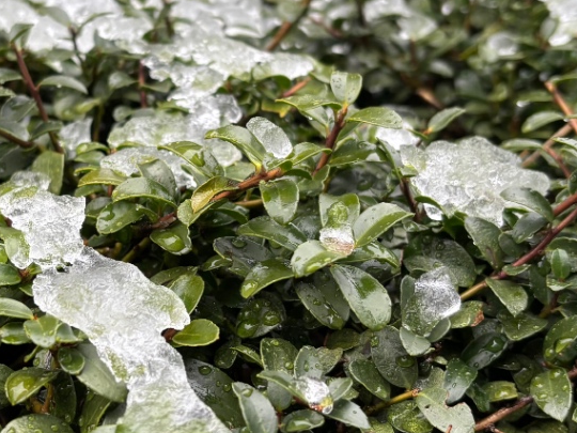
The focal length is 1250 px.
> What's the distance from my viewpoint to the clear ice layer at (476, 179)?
45.7 cm
